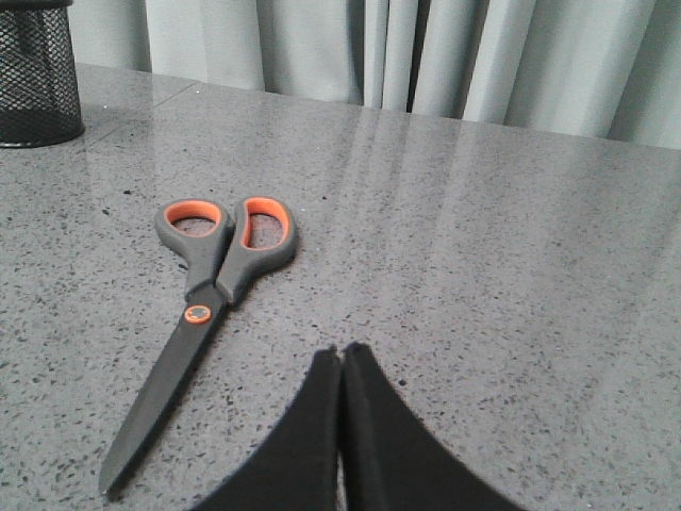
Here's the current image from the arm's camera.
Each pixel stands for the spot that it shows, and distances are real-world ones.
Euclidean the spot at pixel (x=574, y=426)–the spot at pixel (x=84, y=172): 323 mm
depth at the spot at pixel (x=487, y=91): 580 mm
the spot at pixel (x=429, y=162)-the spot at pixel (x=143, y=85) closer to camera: The spot at pixel (x=429, y=162)
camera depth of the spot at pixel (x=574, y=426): 202 mm
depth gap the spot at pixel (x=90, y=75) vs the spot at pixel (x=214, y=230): 276 mm
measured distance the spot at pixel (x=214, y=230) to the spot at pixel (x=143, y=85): 338 mm
